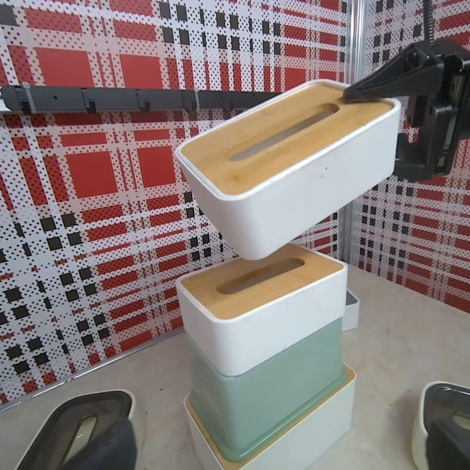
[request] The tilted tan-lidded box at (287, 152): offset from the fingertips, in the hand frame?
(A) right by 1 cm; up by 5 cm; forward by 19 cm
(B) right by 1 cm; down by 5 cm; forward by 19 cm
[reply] (A) right by 1 cm; up by 5 cm; forward by 19 cm
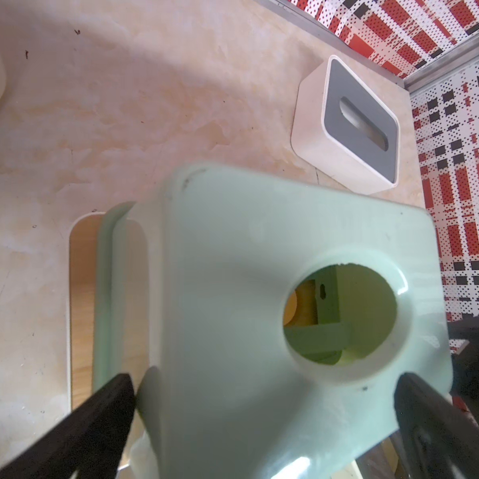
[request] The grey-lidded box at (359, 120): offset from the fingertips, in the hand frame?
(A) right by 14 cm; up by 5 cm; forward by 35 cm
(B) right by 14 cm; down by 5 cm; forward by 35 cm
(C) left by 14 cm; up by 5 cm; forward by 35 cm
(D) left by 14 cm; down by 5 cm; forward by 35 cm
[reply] (A) right by 14 cm; up by 5 cm; forward by 35 cm
